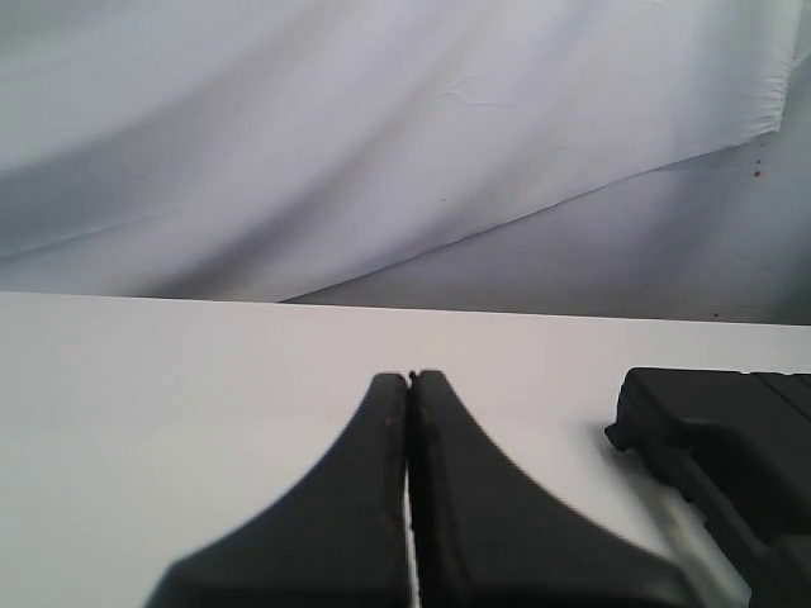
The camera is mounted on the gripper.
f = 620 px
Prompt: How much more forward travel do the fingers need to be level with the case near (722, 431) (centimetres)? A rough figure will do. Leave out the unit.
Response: 27

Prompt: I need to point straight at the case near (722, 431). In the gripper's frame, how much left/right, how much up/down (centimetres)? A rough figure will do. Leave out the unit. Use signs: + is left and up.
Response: -22, -18

